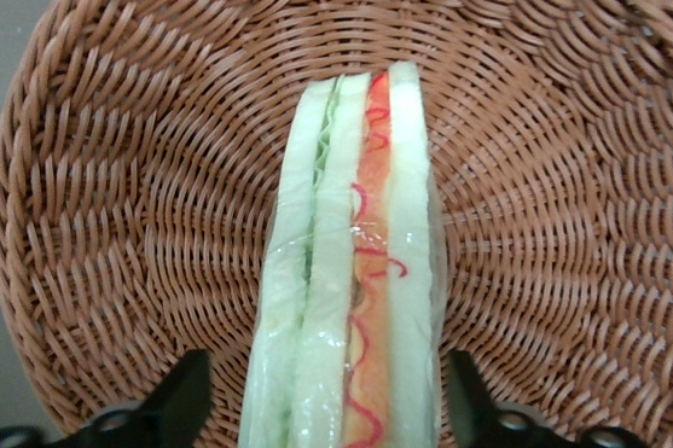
Query: Before approaching the basket at pixel (581, 160), how far must I move horizontally and vertically to be lined up?
Result: Right by 10.5 centimeters, then up by 6.8 centimeters
Query: Before approaching the sandwich at pixel (353, 281), how far must I move horizontally and vertically to be lined up?
Result: Right by 0.8 centimeters, then up by 3.8 centimeters
